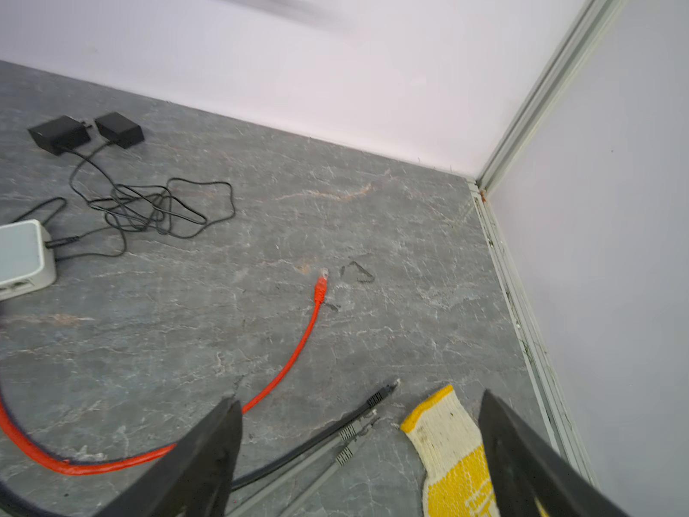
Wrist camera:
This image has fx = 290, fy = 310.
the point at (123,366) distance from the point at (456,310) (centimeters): 38.1
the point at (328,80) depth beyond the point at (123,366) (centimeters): 24.2
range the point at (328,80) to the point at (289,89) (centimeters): 7.7
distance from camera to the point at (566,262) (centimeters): 41.1
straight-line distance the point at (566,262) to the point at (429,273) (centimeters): 20.1
